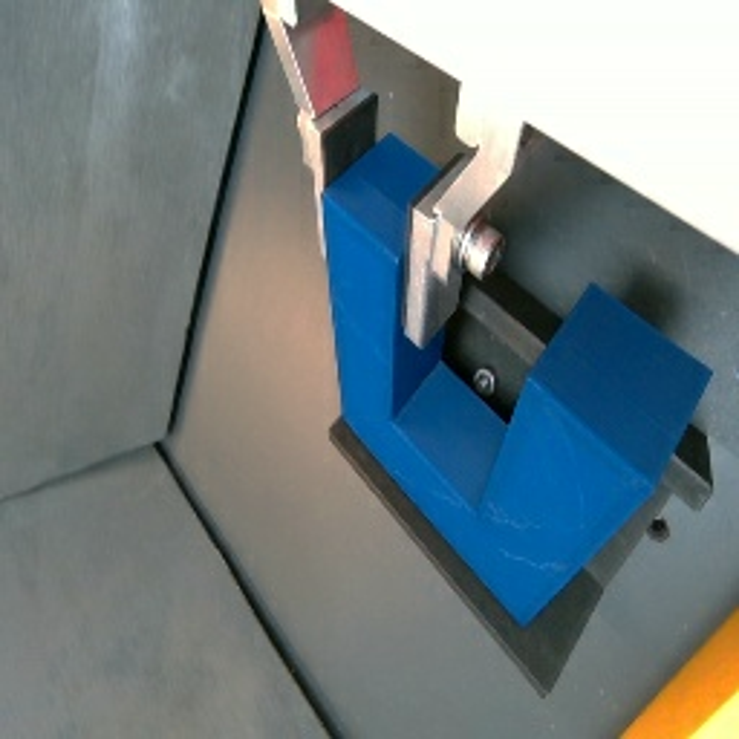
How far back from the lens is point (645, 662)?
Roughly 17.8 centimeters
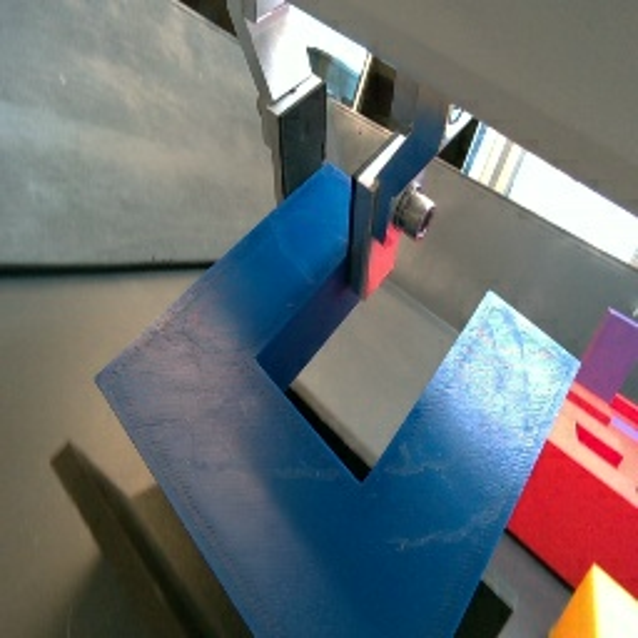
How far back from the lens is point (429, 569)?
Roughly 12.6 centimeters
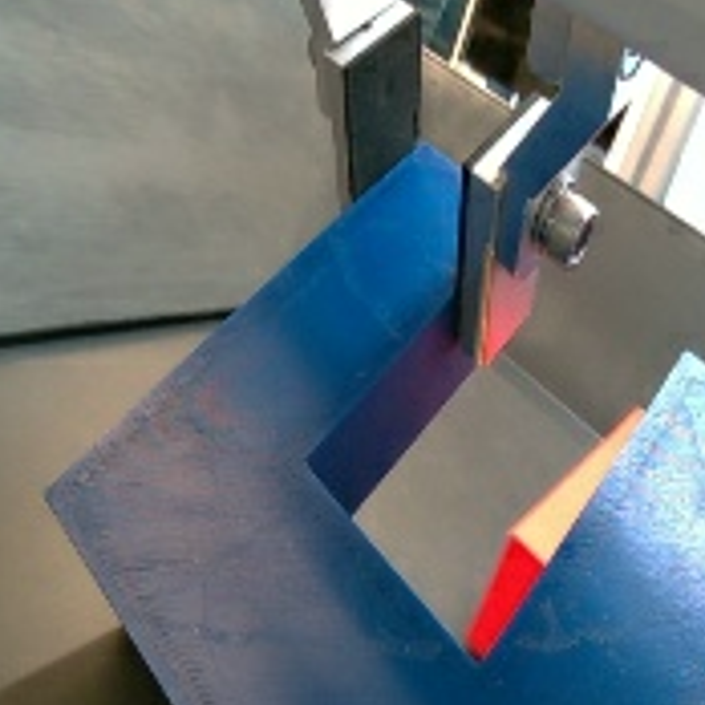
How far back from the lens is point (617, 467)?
Roughly 15.5 centimeters
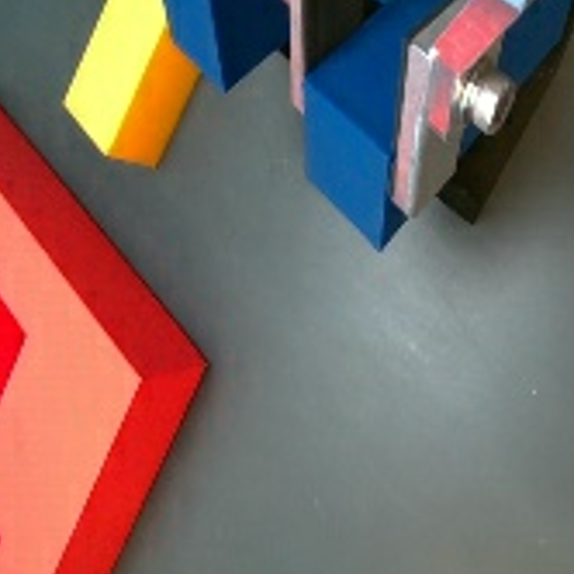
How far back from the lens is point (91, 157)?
Roughly 32.5 centimeters
